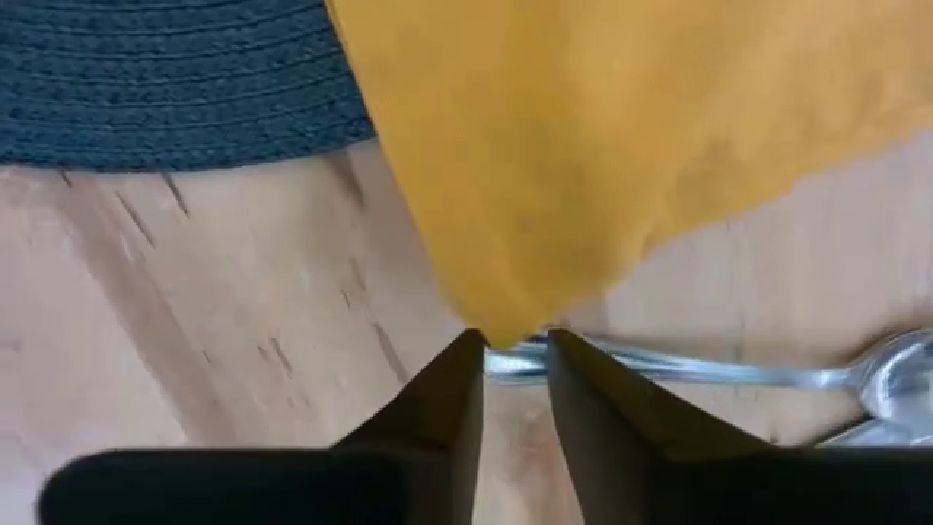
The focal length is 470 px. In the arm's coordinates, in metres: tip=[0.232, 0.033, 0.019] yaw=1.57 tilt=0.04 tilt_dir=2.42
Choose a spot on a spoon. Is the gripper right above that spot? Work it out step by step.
Spoon: at (889, 376)
Spot straight below the gripper: (506, 311)
Gap right in the picture ≈ 0.117 m
Gap up in the picture ≈ -0.026 m
Picture right, in the arm's axes = (cos(yaw), sin(yaw)) = (cos(1.57), sin(1.57)) = (0.001, 1.000)
Picture up, in the arm's axes = (-sin(yaw), cos(yaw)) = (-1.000, 0.001)
Move = gap right · picture right + gap up · picture up = 0.117 · (0.001, 1.000) + (-0.026) · (-1.000, 0.001) = (0.026, 0.117) m
Goal = tip + move = (0.232, 0.033) + (0.026, 0.117) = (0.258, 0.150) m
Distance to move = √(0.026² + 0.117²) = 0.120 m
Lined up (within 0.02 m)? 0.120 ≥ 0.02, so no
